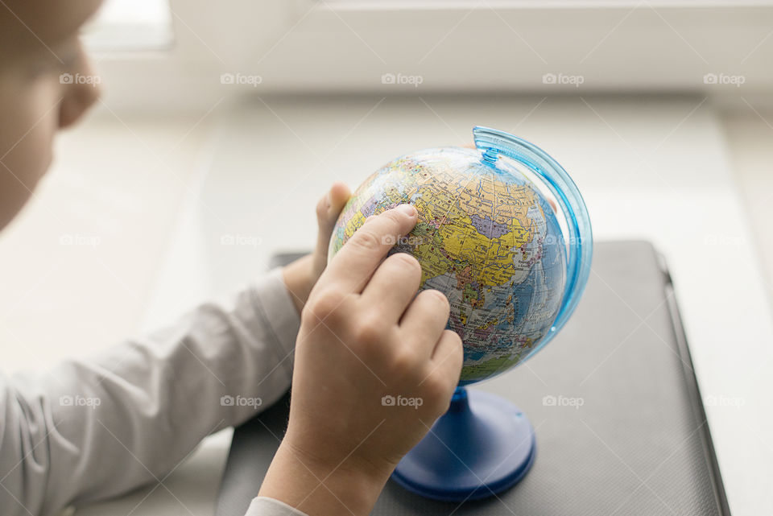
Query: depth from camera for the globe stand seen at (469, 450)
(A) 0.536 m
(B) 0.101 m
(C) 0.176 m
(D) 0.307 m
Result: A
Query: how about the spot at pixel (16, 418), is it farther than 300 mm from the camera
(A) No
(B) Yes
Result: B
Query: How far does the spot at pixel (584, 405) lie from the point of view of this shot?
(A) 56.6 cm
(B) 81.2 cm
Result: A
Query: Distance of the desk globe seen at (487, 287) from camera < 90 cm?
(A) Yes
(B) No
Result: A
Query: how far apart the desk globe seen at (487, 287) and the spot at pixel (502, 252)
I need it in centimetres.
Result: 1.6 cm
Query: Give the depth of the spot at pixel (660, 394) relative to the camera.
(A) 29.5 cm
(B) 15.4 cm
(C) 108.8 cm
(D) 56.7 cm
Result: D
